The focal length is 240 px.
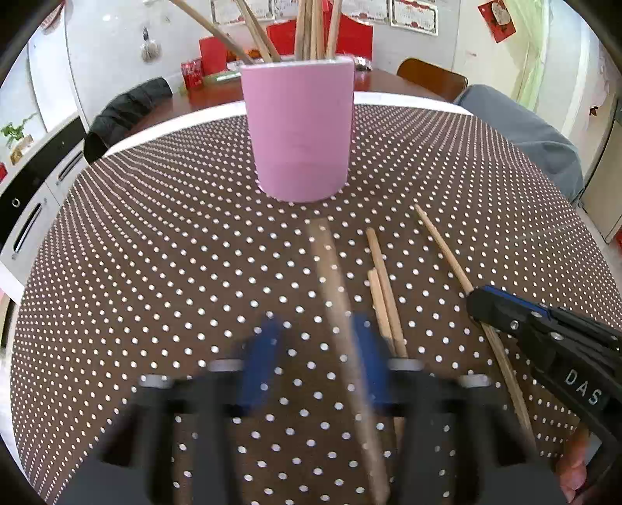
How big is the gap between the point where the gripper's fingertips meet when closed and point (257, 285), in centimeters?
3.8

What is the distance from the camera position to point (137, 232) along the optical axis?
16.7cm

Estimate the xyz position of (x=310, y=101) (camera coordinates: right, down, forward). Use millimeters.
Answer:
(-2, -91, 116)

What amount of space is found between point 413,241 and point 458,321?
6.2 cm

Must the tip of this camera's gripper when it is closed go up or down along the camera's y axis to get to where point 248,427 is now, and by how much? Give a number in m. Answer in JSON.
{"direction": "down", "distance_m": 0.044}

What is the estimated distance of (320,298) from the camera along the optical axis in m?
0.131

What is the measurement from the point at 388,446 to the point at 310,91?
0.186 meters

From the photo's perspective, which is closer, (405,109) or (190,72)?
(405,109)

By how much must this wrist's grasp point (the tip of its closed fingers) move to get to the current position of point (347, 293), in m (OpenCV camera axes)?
(0.019, -0.016, 0.002)

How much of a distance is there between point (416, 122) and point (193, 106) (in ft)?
1.494

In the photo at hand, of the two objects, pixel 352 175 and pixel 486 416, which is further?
pixel 352 175

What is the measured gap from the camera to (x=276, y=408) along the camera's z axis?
96mm

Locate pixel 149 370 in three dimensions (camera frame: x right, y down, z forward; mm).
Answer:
(-93, 63, 103)

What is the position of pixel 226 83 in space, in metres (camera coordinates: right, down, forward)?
(-0.265, -0.542, 0.549)

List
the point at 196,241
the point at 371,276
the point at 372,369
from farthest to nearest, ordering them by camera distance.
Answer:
the point at 196,241 > the point at 371,276 > the point at 372,369

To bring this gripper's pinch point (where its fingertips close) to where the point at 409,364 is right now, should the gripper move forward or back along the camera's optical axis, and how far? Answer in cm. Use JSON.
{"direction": "back", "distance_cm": 5.7}

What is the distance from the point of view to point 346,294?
13.2 cm

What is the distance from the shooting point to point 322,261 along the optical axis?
14.6 centimetres

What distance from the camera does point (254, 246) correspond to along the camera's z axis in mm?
155

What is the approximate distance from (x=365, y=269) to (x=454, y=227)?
8.7cm

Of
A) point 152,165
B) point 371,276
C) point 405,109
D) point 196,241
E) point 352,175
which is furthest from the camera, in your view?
point 405,109

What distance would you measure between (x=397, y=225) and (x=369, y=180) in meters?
0.056

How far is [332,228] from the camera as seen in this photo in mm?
162

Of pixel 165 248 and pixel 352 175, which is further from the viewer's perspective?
pixel 352 175

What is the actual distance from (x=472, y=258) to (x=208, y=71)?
1.062 m

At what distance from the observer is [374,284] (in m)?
0.133

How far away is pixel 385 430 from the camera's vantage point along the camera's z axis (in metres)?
0.087
